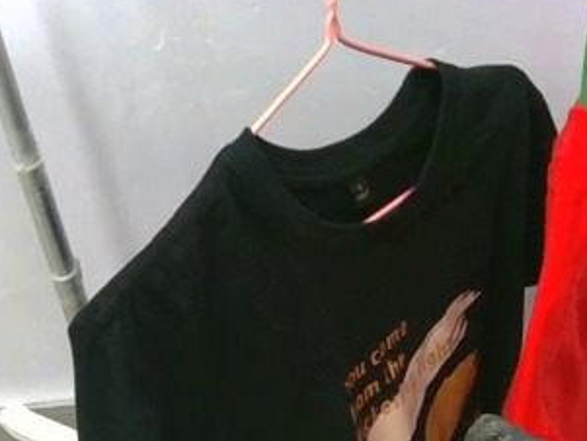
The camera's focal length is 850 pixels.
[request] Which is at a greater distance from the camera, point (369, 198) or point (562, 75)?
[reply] point (562, 75)
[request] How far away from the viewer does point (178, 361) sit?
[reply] roughly 438 mm
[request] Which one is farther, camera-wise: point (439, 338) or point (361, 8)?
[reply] point (361, 8)
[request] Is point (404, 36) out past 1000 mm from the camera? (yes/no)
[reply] no
